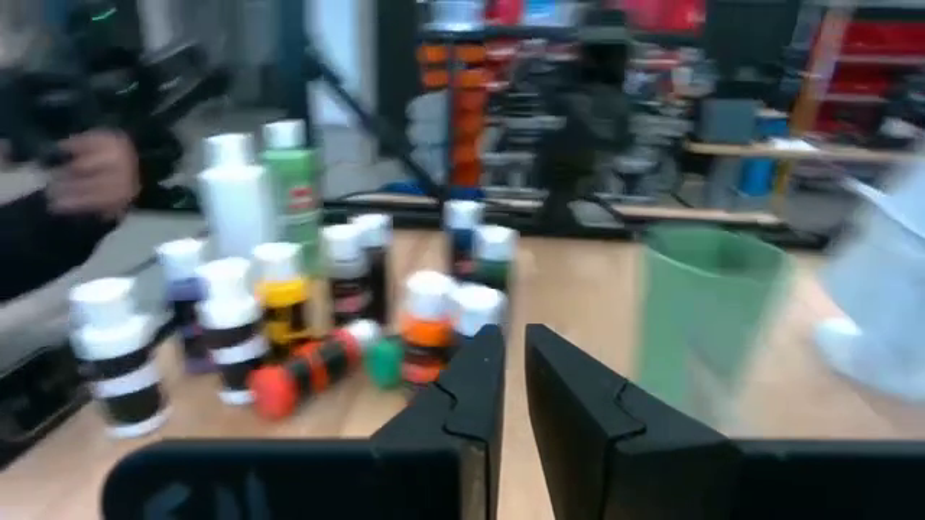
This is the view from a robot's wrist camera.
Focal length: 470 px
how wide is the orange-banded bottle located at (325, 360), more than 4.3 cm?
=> no
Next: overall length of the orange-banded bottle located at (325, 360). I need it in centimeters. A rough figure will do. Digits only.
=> 10
